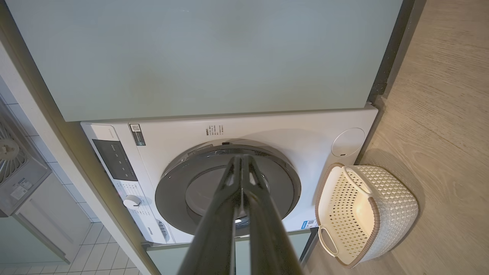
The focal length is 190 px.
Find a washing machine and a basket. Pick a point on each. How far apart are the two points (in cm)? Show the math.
Washing machine: pixel (165, 156), depth: about 52.4 cm
Basket: pixel (377, 209), depth: about 41.6 cm
Gap in the image plane: about 53.6 cm
Depth gap = 52.4 - 41.6 = 10.8 cm
Straight-line distance = sqrt(gap in the image plane^2 + depth gap^2) = sqrt(53.6^2 + 10.8^2) = 54.7 cm
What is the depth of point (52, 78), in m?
0.372
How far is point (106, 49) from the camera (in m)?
0.362
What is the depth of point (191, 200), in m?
0.639
